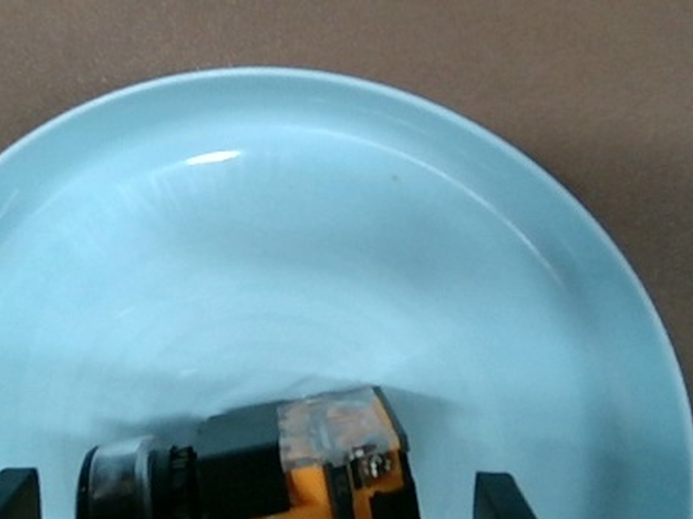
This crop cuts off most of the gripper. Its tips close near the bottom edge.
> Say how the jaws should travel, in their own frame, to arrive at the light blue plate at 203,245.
Left 1.2 cm / up 6.0 cm / forward 0.7 cm
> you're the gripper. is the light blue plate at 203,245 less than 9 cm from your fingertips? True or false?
True
